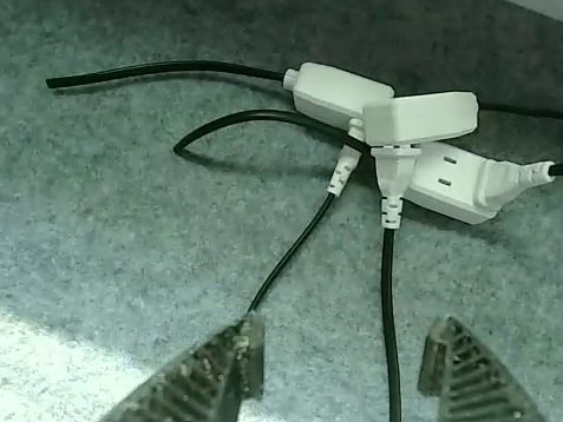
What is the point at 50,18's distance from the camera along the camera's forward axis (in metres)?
0.31

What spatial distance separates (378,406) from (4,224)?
206mm

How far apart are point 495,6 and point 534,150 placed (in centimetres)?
8.9

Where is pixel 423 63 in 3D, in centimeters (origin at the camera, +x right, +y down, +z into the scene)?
(7.9, -8.3, 29.8)

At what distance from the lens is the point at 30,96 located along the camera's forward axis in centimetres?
29.6

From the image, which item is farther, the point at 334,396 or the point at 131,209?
the point at 131,209

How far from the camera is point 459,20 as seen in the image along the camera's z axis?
305 millimetres

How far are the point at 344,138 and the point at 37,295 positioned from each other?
169 mm

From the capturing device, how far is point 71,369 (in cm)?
25.6

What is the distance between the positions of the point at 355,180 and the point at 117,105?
134 mm

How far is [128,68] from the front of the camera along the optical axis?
0.966 ft

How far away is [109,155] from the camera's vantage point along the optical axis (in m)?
0.29

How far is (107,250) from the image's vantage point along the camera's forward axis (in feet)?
0.89

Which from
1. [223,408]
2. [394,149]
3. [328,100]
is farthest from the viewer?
[328,100]

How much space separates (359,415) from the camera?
24.8 centimetres

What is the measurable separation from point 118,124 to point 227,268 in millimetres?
98

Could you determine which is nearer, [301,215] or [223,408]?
[223,408]

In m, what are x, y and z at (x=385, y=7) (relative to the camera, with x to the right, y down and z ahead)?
(0.059, -0.116, 0.308)

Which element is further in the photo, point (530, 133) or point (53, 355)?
point (530, 133)

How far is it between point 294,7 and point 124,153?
0.414 ft

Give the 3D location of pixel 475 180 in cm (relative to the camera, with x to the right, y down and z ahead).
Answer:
(9.4, -1.5, 25.6)

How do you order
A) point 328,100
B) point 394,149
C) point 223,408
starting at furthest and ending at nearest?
1. point 328,100
2. point 394,149
3. point 223,408

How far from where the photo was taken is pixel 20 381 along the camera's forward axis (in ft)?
0.83
